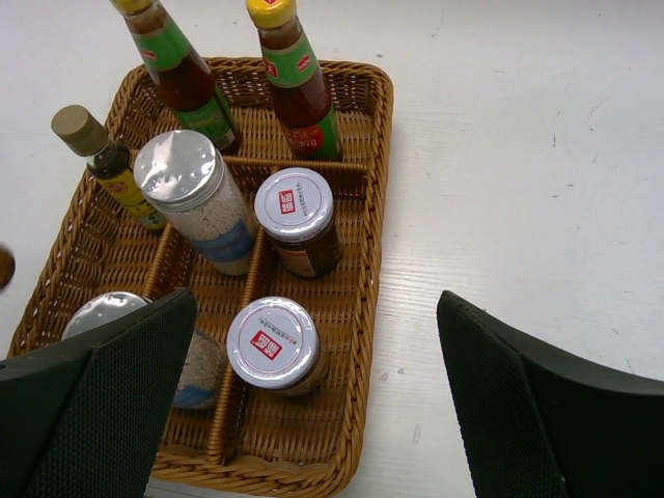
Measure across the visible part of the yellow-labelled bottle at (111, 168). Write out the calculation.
Real size ≈ 3.5 cm
Edges: (97, 181), (129, 152)
Size in the image = sqrt((129 - 97)^2 + (181 - 152)^2) = 43 px
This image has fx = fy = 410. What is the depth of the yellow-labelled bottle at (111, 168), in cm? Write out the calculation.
Depth = focal length * real size / size in the image = 410 * 3.5 / 43 = 33.4 cm
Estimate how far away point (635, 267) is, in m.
0.372
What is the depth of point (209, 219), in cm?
29.2
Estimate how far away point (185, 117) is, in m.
0.383
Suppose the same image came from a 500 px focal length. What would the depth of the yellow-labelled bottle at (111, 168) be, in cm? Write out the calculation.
Depth = focal length * real size / size in the image = 500 * 3.5 / 43 = 40.7 cm
